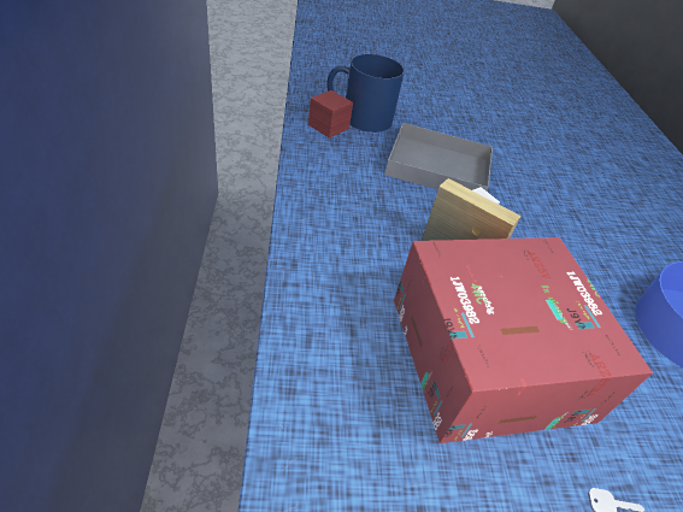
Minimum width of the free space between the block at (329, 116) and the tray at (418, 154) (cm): 8.4
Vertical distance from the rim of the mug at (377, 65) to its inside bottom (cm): 9.0
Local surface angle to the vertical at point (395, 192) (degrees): 90
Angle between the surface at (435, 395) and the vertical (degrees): 0
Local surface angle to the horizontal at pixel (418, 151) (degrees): 0
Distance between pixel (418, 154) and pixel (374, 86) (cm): 12.8
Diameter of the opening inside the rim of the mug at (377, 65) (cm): 8.4
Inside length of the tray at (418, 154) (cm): 14.9
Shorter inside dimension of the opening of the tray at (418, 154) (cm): 11.7
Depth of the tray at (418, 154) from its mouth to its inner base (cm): 2.5
